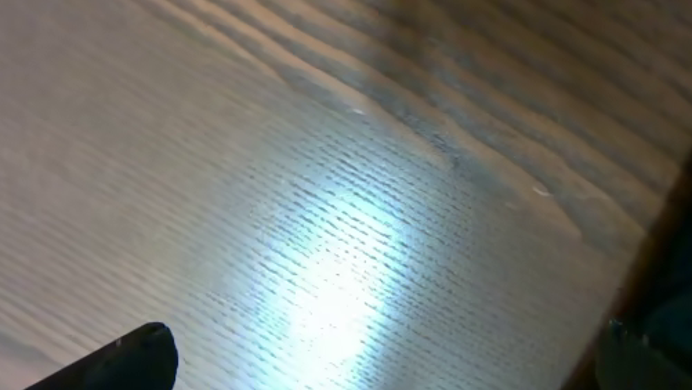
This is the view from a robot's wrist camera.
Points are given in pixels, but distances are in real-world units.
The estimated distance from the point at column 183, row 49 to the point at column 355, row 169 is 9 centimeters.
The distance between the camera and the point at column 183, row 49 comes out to 19 centimeters.
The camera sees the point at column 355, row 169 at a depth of 19 centimeters.
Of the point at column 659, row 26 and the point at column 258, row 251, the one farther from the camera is the point at column 258, row 251.
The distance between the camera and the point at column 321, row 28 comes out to 18 centimeters.
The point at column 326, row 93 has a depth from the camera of 18 centimeters.
